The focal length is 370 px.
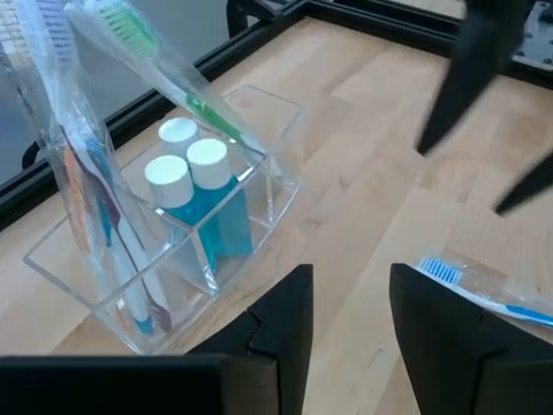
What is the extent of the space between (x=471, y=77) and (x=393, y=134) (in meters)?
0.22

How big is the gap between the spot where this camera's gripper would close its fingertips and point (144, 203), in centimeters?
13.3

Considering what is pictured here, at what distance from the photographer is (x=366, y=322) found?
0.24 meters

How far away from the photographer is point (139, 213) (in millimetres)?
199

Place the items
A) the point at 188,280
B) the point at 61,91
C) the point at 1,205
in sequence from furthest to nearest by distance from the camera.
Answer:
the point at 1,205
the point at 188,280
the point at 61,91

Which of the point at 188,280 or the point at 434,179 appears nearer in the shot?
the point at 188,280

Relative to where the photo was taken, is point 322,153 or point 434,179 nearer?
point 434,179

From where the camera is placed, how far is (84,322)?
0.26 meters

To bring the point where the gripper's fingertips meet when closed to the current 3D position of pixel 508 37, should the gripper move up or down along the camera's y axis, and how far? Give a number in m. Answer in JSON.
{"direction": "up", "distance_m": 0.090}

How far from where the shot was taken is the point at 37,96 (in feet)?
0.57

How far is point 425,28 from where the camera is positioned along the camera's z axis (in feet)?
1.52

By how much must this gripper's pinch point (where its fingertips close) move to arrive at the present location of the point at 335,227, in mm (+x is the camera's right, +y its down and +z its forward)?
(26, -4, 184)

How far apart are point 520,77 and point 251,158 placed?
35.9 cm

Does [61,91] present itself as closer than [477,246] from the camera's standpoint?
Yes

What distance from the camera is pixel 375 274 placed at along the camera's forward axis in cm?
26.3

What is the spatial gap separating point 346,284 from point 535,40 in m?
0.40

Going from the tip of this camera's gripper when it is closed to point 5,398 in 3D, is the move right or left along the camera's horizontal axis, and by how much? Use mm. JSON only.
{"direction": "left", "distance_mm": 48}

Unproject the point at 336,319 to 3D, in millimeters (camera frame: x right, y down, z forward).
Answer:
(40, 75, 244)

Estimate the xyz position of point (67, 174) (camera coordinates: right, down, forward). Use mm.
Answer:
(-97, -15, 185)

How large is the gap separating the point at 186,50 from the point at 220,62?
6.284 feet

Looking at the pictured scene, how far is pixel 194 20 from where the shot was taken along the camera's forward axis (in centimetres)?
238.9

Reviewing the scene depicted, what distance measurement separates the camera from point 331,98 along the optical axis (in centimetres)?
40.1

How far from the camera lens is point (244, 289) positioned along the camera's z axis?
26.3 cm

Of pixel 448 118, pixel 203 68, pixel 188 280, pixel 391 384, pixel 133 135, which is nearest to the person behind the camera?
pixel 448 118

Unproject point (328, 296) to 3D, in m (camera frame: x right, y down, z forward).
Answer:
(0.037, 0.062, 0.255)

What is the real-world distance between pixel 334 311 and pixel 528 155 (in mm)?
250
